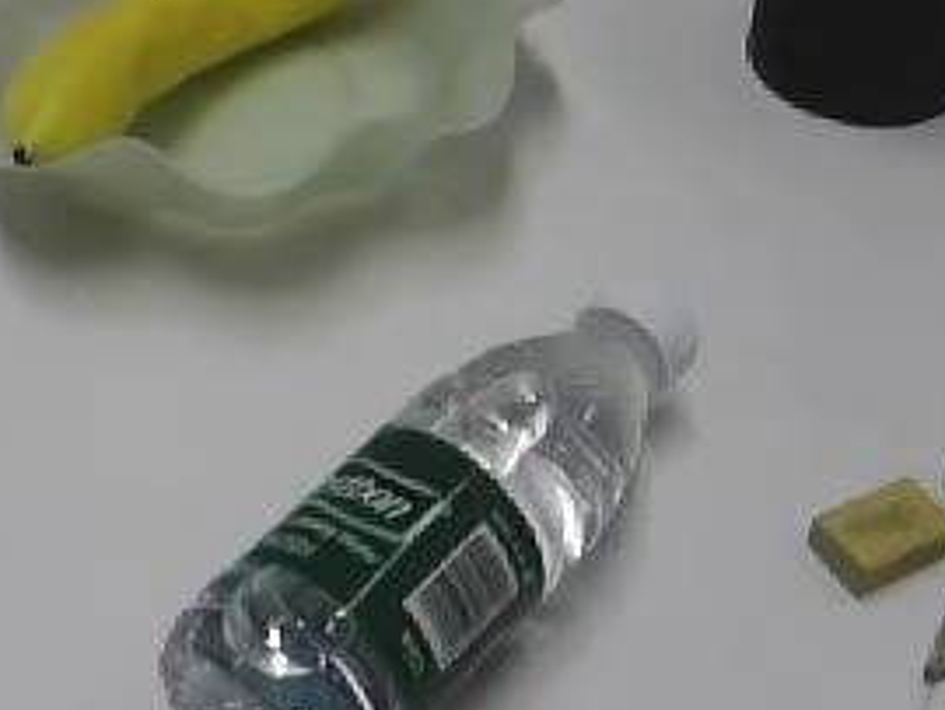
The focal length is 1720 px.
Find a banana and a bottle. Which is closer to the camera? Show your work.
Banana: at (127, 50), depth ~ 53.0 cm
Bottle: at (362, 610), depth ~ 37.7 cm
Compare the depths: 37.7 < 53.0
Closer to the camera: bottle
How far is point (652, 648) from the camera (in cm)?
43.9
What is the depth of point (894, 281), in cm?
52.8
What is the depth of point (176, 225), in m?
0.541
